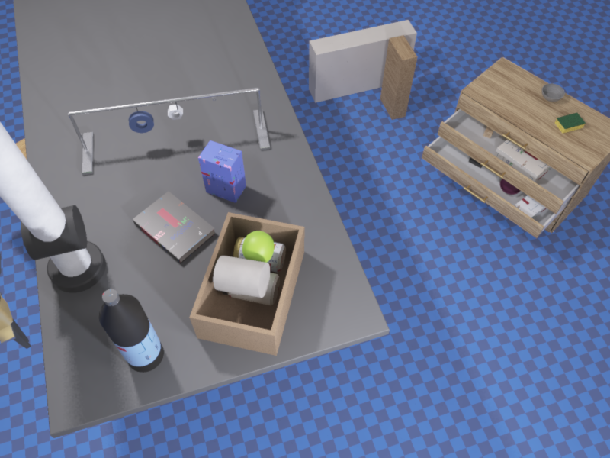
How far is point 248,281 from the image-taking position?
134.1 centimetres

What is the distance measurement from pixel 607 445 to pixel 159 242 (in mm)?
1788

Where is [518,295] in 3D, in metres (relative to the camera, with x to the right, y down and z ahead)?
(0.912, 0.284, 2.501)

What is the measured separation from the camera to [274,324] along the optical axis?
132.7 centimetres

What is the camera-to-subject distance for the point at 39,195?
120.9 centimetres

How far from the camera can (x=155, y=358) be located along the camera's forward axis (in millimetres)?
1364

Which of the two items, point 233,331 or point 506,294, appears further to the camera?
point 506,294

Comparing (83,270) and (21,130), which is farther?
(21,130)

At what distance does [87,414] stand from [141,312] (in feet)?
1.032

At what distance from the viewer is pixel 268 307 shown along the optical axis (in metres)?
1.480

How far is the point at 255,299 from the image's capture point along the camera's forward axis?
143.9cm

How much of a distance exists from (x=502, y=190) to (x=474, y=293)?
0.471 metres

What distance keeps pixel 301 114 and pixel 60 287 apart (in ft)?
6.121

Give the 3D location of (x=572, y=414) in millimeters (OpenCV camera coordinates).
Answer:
(1013, 704, 2225)

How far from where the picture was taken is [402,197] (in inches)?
109.72

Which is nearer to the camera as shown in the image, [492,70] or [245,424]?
[245,424]

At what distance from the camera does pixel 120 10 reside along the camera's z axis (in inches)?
84.10
